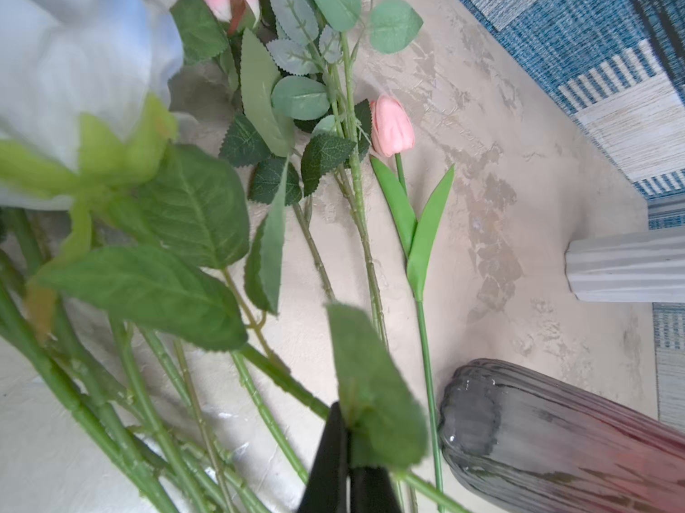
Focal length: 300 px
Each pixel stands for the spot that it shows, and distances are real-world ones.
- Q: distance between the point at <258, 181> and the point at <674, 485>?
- approx 27.4 centimeters
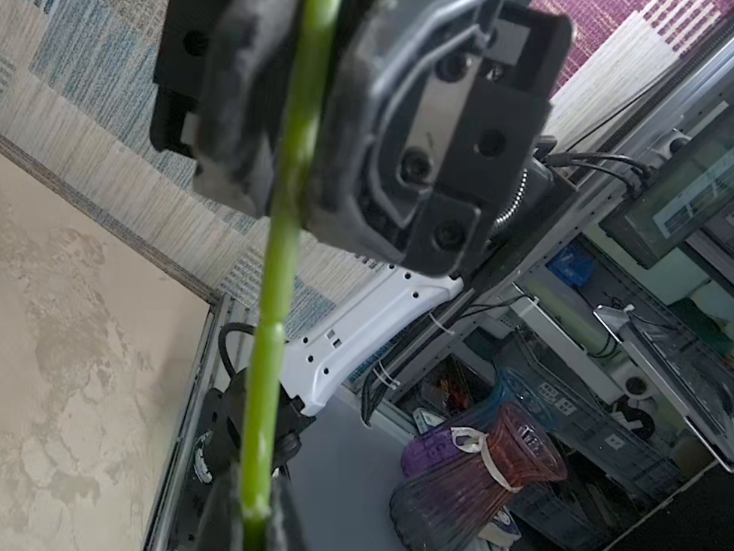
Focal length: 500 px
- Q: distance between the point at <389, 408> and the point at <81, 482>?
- approx 59.1 centimeters
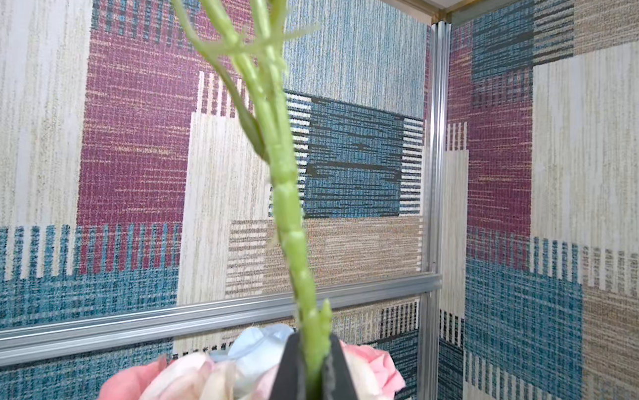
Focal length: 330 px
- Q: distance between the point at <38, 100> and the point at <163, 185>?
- approx 16.9 centimeters
